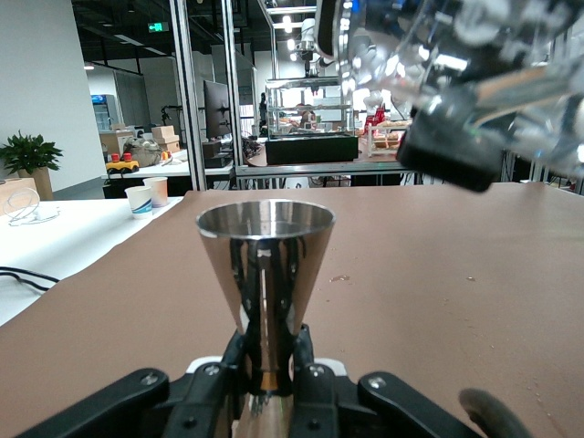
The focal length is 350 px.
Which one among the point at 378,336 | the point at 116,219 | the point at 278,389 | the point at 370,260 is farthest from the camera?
the point at 116,219

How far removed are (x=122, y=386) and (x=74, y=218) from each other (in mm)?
1103

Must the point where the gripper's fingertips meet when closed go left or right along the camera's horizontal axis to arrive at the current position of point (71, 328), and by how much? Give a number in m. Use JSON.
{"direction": "left", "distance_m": 0.286}

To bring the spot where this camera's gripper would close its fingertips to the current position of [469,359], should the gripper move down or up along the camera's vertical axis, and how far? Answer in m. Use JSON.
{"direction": "down", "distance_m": 0.084}

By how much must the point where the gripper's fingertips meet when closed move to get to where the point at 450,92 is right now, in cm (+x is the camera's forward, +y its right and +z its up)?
(1.9, 9.1, 13.0)

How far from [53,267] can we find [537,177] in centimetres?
139.7

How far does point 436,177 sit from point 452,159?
1.5 centimetres

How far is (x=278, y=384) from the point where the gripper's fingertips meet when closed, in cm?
3.2

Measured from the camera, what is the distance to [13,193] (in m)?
1.120

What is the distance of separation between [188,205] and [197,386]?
1.022 m

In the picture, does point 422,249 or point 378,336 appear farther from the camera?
point 422,249

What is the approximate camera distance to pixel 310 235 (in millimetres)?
112

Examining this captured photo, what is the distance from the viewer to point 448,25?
178 millimetres

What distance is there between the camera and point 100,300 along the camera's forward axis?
53.6 cm

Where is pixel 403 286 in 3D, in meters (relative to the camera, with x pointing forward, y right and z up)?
(0.539, 0.166, -0.097)

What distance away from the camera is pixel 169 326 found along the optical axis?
1.519 feet

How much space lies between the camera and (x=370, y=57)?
0.676ft

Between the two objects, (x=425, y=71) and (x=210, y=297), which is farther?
(x=210, y=297)

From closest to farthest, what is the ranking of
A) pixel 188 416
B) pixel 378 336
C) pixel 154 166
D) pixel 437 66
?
pixel 188 416, pixel 437 66, pixel 378 336, pixel 154 166

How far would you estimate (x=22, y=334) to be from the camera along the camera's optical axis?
45.7 cm

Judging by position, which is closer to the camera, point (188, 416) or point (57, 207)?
point (188, 416)

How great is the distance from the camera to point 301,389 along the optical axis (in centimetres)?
10.8

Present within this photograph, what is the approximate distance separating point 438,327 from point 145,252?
56.8 cm

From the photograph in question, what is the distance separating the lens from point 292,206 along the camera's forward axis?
0.145m

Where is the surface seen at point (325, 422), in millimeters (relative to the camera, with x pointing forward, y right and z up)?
(87, 8, -49)

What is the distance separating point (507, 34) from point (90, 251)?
2.664 feet

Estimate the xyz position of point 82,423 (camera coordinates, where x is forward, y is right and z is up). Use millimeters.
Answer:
(91, -55, -52)
